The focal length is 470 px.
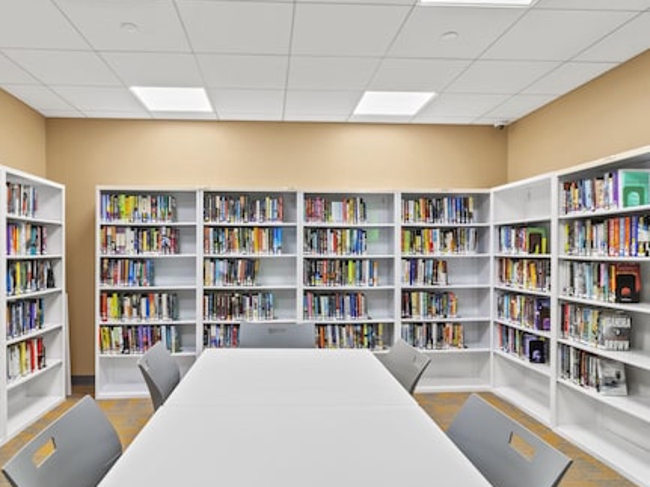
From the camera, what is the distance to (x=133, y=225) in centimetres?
447

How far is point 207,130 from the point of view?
195 inches

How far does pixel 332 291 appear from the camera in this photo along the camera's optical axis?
4941 mm

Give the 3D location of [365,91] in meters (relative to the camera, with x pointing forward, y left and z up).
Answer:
(4.15, -0.34, 1.31)

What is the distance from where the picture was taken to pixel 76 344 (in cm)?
470

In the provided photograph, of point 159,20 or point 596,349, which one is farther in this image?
point 596,349

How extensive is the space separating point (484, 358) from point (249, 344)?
9.26ft

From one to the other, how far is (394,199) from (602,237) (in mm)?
1956

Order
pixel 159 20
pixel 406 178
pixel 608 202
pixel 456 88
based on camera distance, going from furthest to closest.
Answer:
pixel 406 178, pixel 456 88, pixel 608 202, pixel 159 20

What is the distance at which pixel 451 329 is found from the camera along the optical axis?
4.93 m

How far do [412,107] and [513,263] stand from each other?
1.80m

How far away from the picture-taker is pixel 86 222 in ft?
15.7

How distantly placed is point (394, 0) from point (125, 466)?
2663 millimetres

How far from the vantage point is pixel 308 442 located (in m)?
1.51

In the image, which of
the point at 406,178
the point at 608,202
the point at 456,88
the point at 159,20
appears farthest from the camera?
the point at 406,178

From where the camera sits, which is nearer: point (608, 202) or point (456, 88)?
point (608, 202)

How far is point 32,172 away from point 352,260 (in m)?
3.33

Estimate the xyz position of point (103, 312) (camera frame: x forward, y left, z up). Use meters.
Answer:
(4.39, 2.19, -0.69)

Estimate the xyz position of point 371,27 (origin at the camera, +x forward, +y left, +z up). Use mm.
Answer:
(3037, -280, 1345)

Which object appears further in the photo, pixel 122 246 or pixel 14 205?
pixel 122 246

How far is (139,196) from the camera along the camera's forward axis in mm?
4528

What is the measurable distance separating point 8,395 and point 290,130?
374 cm

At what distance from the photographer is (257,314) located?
15.2 ft
